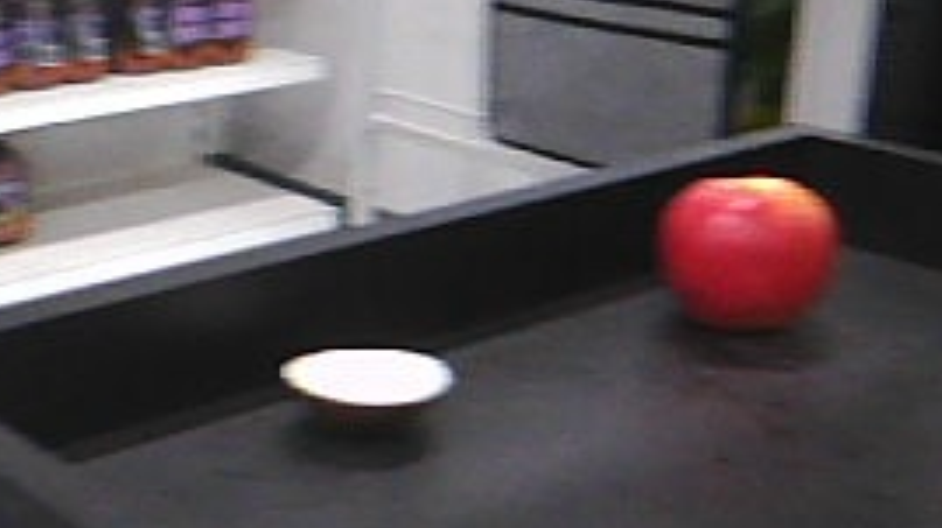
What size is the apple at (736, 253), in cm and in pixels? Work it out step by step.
Physical size ≈ 10.0 cm
Edges: (660, 253), (838, 253)
Size in pixels = 838 − 660 = 178 px
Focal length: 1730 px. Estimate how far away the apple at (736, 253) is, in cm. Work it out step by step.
Depth = focal length × physical size ÷ size in pixels = 1730 × 10.0 ÷ 178 = 97.2 cm
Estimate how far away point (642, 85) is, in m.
2.219
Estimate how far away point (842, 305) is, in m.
1.073
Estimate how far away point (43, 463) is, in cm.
68.3
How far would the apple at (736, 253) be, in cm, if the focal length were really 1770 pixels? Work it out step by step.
Depth = focal length × physical size ÷ size in pixels = 1770 × 10.0 ÷ 178 = 99.4 cm
